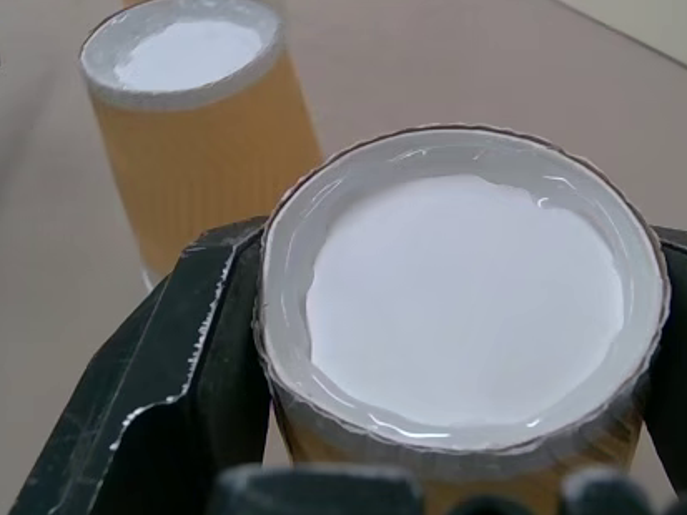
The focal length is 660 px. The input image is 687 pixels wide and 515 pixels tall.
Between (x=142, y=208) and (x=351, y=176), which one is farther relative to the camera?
(x=142, y=208)

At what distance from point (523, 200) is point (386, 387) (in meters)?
0.032

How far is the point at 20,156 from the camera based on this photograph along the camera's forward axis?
30.9 centimetres

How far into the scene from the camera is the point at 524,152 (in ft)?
0.293

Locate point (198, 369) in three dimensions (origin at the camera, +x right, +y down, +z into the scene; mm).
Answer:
(-13, 10, 63)

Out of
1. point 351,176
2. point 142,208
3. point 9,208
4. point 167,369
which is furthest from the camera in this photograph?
point 9,208

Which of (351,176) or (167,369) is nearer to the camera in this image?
(167,369)

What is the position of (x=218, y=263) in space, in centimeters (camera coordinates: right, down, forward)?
(-1.4, 0.1, 7.8)

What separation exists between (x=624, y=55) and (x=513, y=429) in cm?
29.1

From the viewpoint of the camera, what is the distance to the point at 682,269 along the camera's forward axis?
0.248 feet

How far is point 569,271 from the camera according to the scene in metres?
0.078

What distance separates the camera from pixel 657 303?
0.072m

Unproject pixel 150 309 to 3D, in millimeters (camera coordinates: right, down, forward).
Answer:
(-20, 5, 70)

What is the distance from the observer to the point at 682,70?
0.292 meters

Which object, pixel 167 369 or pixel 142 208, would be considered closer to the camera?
pixel 167 369

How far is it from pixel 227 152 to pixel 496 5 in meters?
0.232

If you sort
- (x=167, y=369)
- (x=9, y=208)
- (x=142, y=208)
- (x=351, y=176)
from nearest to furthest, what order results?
(x=167, y=369) < (x=351, y=176) < (x=142, y=208) < (x=9, y=208)

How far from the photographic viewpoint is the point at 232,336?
7.2 centimetres

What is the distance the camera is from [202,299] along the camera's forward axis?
0.233 feet

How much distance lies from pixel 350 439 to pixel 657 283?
3.9cm

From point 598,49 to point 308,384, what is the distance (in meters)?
0.296

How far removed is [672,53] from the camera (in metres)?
0.299
